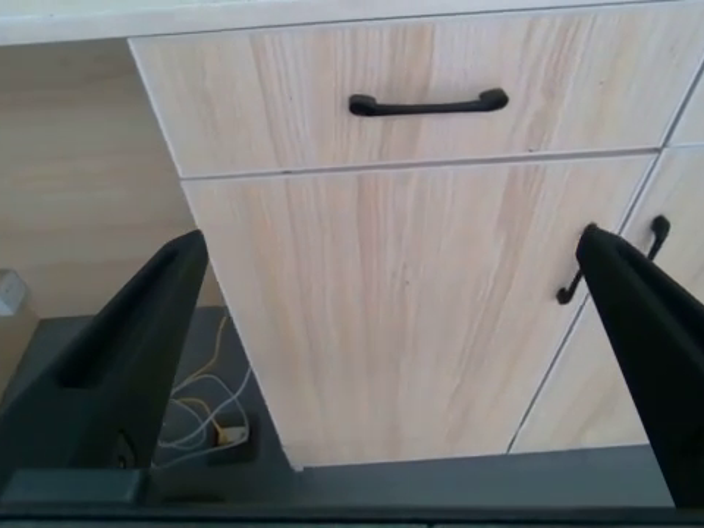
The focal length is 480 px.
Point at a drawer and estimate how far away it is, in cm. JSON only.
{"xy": [591, 66], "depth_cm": 36.9}
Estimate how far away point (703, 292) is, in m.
0.652
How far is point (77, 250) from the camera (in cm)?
122.5
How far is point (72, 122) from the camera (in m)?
0.958
